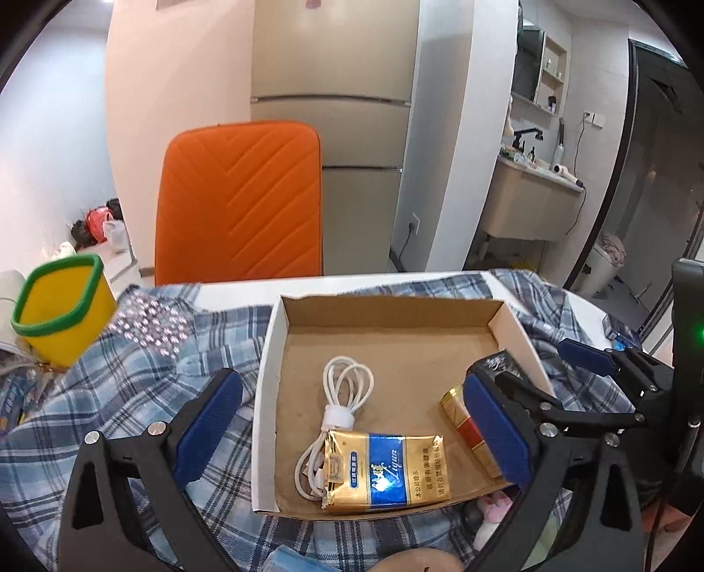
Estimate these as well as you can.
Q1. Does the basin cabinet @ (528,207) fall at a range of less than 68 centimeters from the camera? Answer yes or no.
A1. No.

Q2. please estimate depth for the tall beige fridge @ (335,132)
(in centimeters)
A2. 75.0 centimeters.

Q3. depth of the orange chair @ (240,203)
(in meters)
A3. 0.450 meters.

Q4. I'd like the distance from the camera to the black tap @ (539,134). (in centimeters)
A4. 108.0 centimeters.

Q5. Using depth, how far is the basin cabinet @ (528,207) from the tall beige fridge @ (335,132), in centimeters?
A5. 106.7 centimeters.

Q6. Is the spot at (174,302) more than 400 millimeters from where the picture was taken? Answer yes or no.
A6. No.

